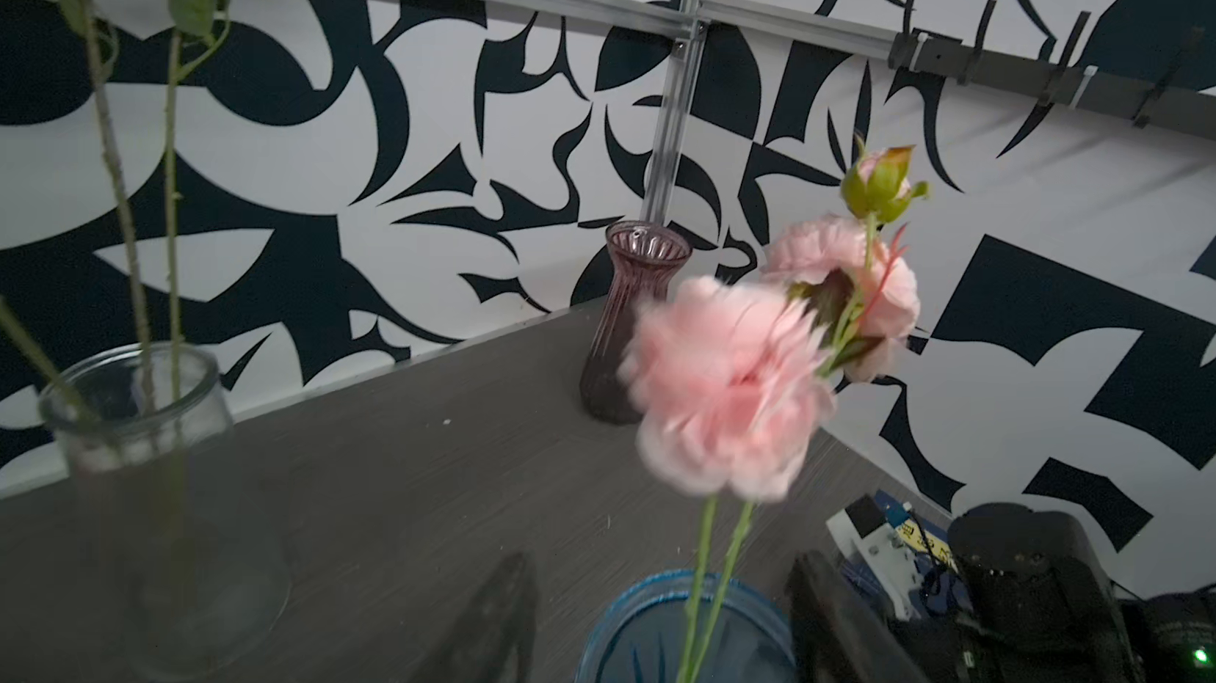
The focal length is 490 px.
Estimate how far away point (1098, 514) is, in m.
0.553
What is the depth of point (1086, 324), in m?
0.523
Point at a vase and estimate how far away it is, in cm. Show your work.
Location: (222, 554)
Edges: (114, 349), (228, 663)
Apparent span = sqrt((228 - 114)**2 + (663 - 349)**2) = 334 px
Physical span ~ 21.4 cm
Distance = focal length * physical span / apparent span = 490 * 21.4 / 334 = 31.4 cm
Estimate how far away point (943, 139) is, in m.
0.574
